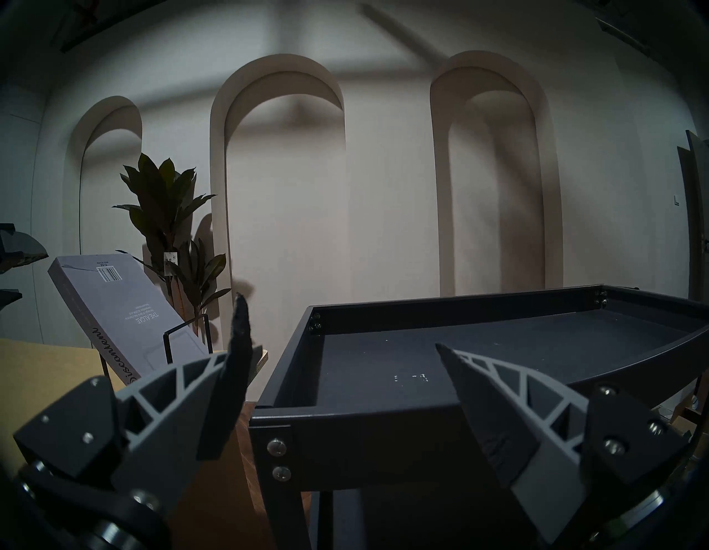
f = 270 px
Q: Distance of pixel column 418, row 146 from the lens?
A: Maybe 146.7 cm.
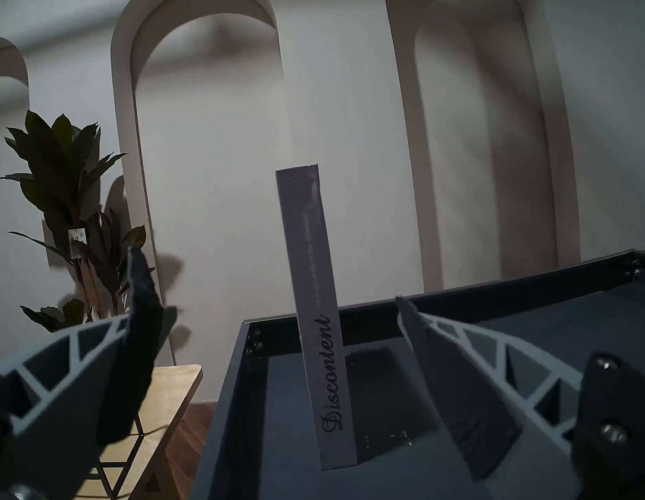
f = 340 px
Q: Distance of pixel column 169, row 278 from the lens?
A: Maybe 169.3 cm.
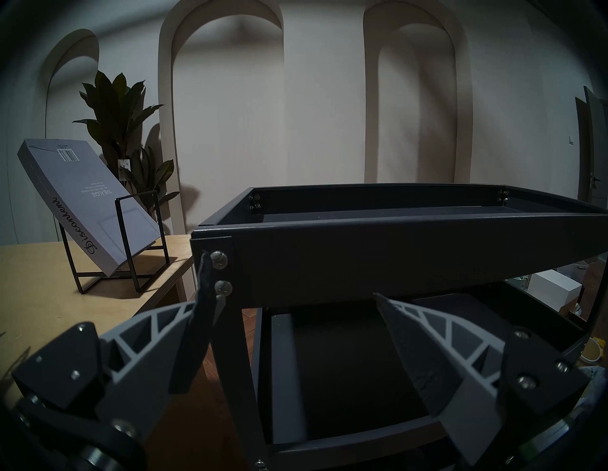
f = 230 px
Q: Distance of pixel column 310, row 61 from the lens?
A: Maybe 128.6 cm.
